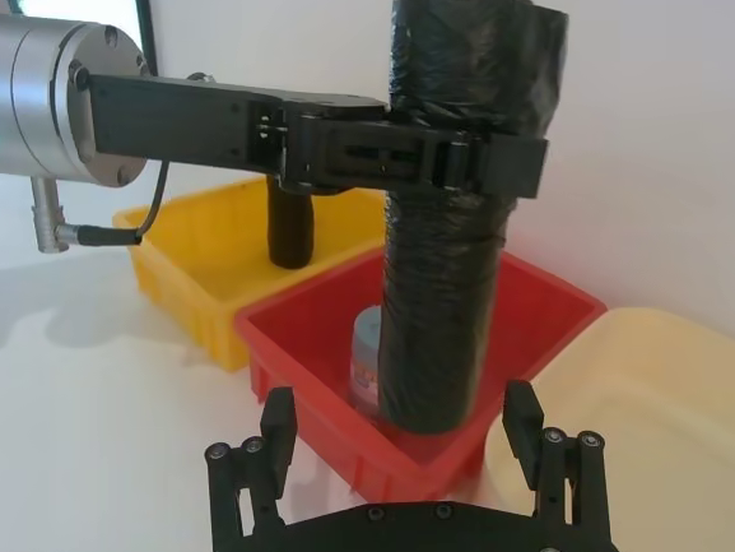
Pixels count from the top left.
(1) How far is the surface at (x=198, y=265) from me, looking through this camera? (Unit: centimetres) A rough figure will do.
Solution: 50 centimetres, roughly.
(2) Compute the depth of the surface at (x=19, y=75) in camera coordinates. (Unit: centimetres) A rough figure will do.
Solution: It's 16 centimetres away.
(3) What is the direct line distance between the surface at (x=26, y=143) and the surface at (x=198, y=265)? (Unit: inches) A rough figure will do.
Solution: Around 13 inches.
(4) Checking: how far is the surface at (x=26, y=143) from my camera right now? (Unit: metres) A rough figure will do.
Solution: Around 0.17 metres.
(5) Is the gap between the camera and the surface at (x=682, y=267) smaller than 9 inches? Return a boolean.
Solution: false
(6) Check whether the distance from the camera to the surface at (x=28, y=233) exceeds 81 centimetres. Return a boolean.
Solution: false
